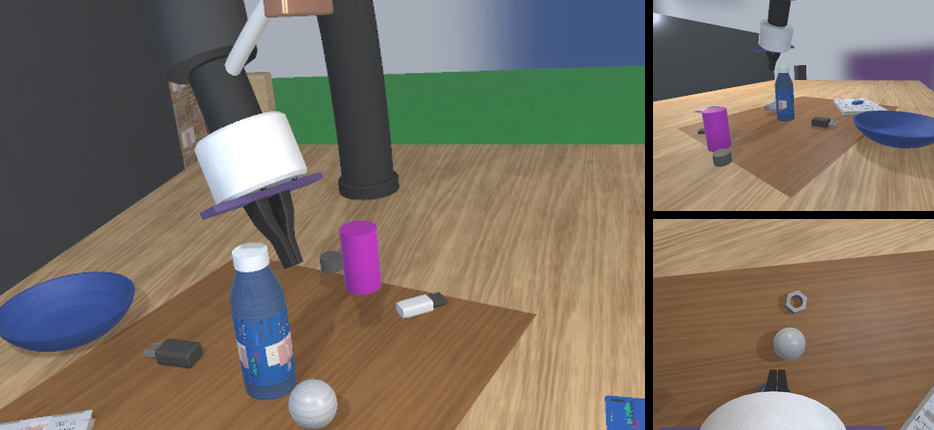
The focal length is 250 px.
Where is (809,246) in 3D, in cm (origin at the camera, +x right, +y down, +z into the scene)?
(2.2, -10.7, 33.7)

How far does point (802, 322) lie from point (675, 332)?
0.160 m

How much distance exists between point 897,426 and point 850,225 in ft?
0.935

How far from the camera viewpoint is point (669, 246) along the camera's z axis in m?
0.311

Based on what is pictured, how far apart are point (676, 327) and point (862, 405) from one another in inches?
10.25

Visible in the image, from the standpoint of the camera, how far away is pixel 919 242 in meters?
0.360

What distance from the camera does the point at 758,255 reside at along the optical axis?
0.326 metres

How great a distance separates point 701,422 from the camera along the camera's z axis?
30.0cm

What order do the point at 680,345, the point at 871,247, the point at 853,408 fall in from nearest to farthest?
the point at 680,345 → the point at 853,408 → the point at 871,247

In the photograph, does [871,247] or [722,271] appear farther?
[871,247]

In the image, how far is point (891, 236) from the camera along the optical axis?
0.355 metres

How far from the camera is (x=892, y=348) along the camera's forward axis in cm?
34.2

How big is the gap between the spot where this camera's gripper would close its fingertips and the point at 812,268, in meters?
0.190

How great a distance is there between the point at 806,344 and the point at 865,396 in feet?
0.350

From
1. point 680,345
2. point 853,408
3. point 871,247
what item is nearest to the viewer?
point 680,345

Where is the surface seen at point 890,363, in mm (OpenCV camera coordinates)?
(133, 54, 340)

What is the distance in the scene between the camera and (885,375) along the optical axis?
33.8 cm

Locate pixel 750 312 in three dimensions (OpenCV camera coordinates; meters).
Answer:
(-0.055, -0.015, 0.319)

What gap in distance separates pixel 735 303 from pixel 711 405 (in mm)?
130

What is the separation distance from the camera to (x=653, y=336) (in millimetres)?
300

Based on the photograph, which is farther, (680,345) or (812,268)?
(812,268)

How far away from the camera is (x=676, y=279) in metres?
0.309

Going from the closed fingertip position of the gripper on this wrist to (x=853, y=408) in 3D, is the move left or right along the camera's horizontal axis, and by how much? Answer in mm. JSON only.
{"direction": "right", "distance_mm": 92}

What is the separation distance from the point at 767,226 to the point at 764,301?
4.01 inches

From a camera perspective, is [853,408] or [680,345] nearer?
[680,345]

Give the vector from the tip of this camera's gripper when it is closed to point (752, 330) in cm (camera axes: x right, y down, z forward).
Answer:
(-4.1, -3.1, 12.9)
